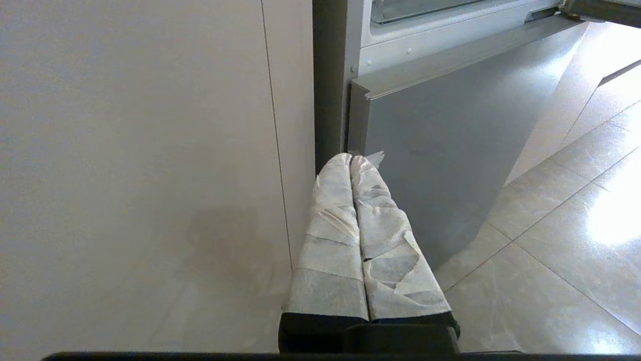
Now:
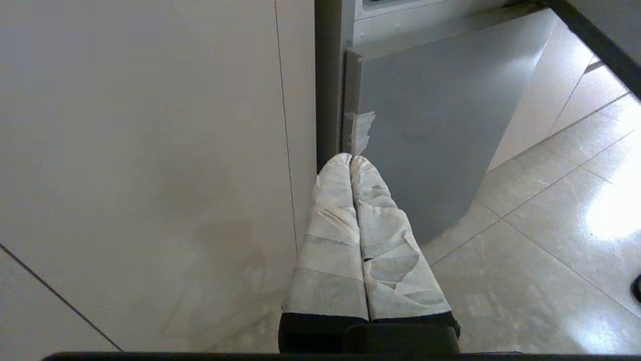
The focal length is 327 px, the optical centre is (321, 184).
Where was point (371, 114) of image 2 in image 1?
[380, 153]
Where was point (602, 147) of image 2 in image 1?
[613, 160]
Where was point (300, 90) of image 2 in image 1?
[296, 128]
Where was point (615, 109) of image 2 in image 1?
[624, 119]
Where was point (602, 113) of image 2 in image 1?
[611, 124]
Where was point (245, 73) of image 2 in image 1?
[228, 115]
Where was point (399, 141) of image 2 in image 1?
[409, 177]
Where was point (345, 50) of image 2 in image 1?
[350, 81]
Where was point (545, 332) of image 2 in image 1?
out of view
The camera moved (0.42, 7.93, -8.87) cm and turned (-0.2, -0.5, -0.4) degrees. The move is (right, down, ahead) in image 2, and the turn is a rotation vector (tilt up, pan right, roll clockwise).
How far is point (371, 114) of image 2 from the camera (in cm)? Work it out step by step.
Same point in image 1: (380, 153)
Lens distortion: small
Without the rotation = (380, 153) rotated by (0.2, 0.5, 0.4) degrees = (383, 152)
Shift in y = 152 − 114 = 38 px
Pixels from centre = 152 − 184 = -32 px
Depth = (focal length × move down − pixels from centre × move ahead) / shift = (327 × 7.93 − (-32) × (-8.87)) / 38 = (2593.11 − 283.84) / 38 = 2309.27 / 38 = 60.8 cm
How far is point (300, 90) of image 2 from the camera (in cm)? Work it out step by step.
Same point in image 1: (296, 128)
Lens distortion: small
Without the rotation = (296, 128) rotated by (0.2, 0.5, 0.4) degrees = (299, 127)
Shift in y = 127 − 90 = 37 px
Pixels from centre = 127 − 184 = -57 px
Depth = (focal length × move down − pixels from centre × move ahead) / shift = (327 × 7.93 − (-57) × (-8.87)) / 37 = (2593.11 − 505.59) / 37 = 2087.52 / 37 = 56.4 cm
